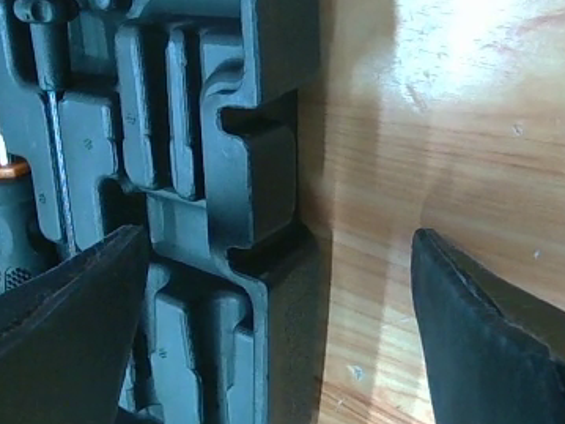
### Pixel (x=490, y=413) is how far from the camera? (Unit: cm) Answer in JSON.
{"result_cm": 8.9}

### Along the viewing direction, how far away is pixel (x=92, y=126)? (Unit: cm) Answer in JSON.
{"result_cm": 17.2}

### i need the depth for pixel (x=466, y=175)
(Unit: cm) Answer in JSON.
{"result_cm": 13.9}

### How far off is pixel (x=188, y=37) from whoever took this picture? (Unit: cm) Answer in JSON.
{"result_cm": 14.2}

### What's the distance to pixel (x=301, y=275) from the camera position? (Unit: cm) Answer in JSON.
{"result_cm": 15.6}

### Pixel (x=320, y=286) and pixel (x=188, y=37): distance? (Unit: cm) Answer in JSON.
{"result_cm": 7.4}

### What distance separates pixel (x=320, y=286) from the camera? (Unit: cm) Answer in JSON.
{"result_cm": 16.8}

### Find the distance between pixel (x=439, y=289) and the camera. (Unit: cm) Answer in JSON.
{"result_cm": 11.9}

